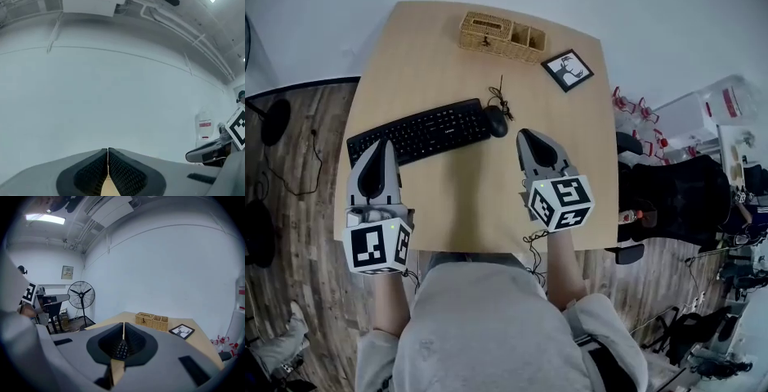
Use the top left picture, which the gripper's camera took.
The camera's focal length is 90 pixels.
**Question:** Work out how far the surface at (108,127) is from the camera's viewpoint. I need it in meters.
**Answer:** around 0.837m

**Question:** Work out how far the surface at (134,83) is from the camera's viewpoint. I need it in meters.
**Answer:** around 1.119m

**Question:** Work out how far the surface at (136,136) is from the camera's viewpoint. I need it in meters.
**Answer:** around 0.910m

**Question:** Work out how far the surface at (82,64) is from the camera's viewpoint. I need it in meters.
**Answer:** around 0.956m

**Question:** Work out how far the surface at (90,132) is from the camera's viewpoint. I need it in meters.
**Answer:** around 0.760m

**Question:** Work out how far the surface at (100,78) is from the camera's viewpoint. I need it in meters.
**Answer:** around 0.976m

